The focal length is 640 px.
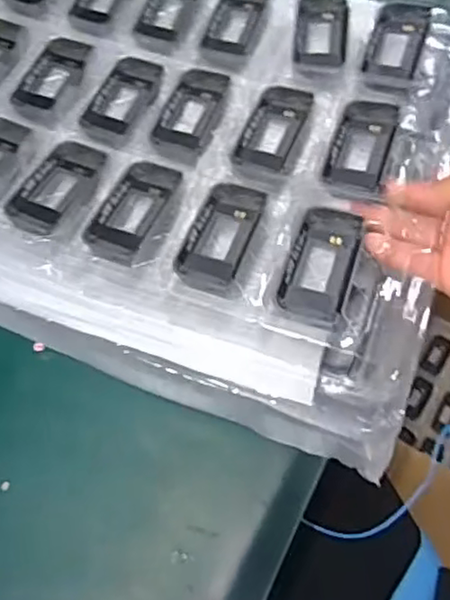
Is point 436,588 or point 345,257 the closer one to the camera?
point 345,257

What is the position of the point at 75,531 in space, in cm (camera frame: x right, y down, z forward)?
(-9.3, 13.9, 40.3)

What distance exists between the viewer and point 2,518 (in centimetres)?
40.0

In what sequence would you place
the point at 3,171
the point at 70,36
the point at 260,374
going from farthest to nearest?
the point at 70,36 > the point at 3,171 > the point at 260,374

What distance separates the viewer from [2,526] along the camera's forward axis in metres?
0.40

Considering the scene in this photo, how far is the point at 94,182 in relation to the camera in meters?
0.40

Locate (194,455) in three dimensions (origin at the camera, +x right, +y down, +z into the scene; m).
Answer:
(-0.020, 0.095, 0.413)

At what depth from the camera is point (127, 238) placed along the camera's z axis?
37.6 centimetres

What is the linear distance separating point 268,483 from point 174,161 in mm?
210

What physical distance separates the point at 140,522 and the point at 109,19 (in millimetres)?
356

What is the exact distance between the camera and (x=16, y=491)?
1.332 feet

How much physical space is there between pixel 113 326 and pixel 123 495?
113 mm

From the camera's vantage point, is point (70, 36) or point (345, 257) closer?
point (345, 257)

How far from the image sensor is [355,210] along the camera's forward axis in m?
0.38

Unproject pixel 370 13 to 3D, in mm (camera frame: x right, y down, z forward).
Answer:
(102, -202, 435)

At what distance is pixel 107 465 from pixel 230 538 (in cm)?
8.8

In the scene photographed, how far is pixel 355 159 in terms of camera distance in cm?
41.1

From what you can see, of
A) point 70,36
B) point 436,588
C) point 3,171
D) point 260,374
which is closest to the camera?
point 260,374

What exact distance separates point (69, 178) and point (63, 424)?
16.0cm

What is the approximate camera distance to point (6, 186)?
0.39 m

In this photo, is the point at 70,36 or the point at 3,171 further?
the point at 70,36

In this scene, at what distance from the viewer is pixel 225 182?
1.282ft

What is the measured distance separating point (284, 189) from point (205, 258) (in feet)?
0.23
